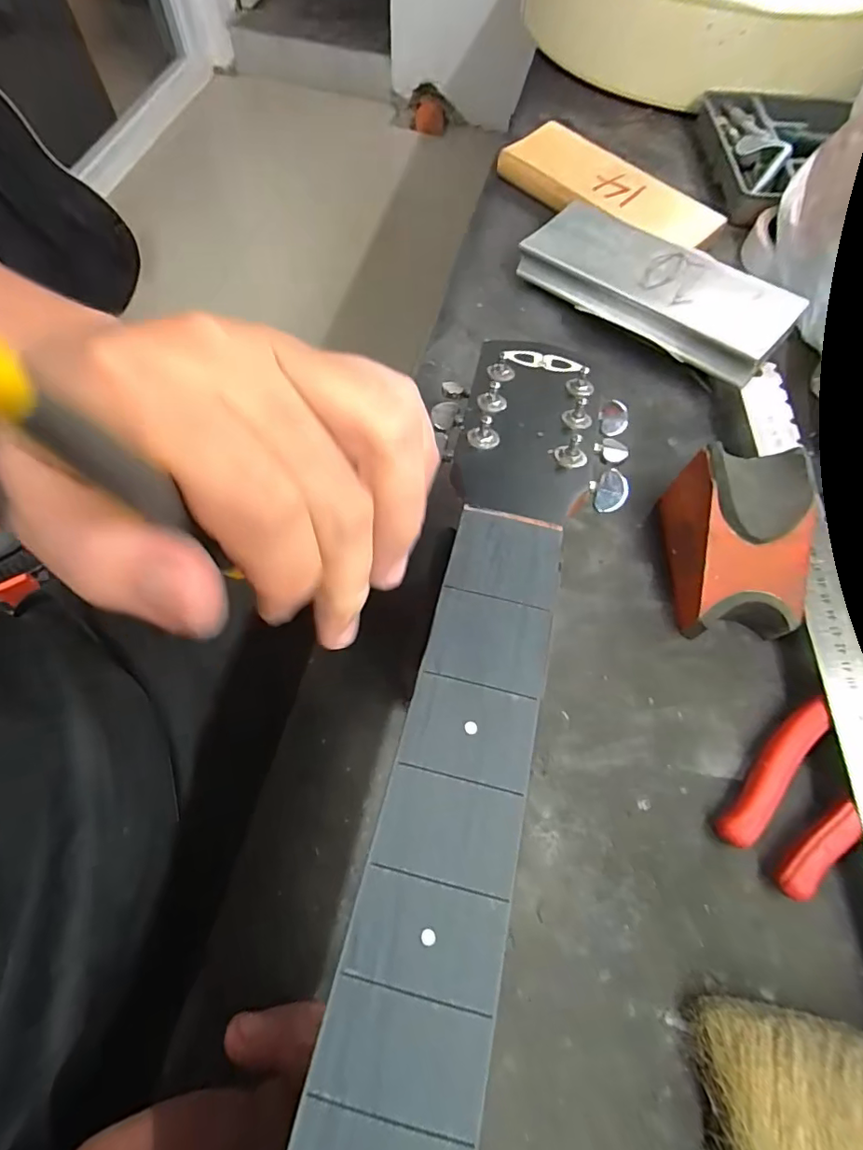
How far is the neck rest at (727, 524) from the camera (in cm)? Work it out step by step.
Edges: (701, 450), (701, 632)
Physical size: about 10.9 cm
Apparent size = 632 - 450 = 182 px
Focal length: about 520 px
Distance = focal length * physical size / apparent size = 520 * 10.9 / 182 = 31.1 cm
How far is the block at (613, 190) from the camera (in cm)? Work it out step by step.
Edges: (512, 142), (701, 248)
Physical size: about 19.4 cm
Apparent size = sqrt((701 - 512)^2 + (248 - 142)^2) = 217 px
Distance = focal length * physical size / apparent size = 520 * 19.4 / 217 = 46.5 cm
